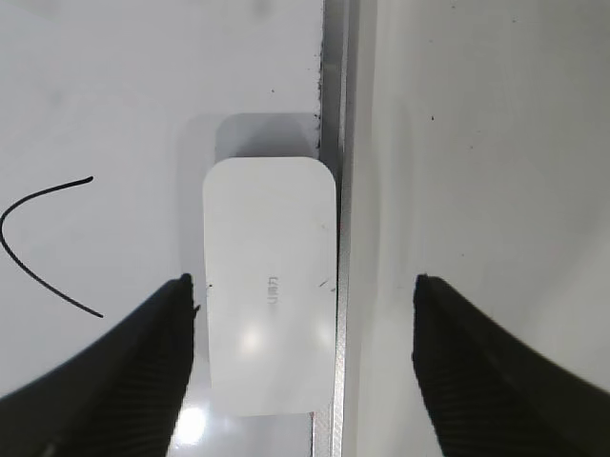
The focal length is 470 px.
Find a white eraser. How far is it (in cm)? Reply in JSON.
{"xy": [270, 207], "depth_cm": 23.0}
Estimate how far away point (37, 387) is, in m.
0.072
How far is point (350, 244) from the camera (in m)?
0.260
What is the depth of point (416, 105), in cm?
24.5
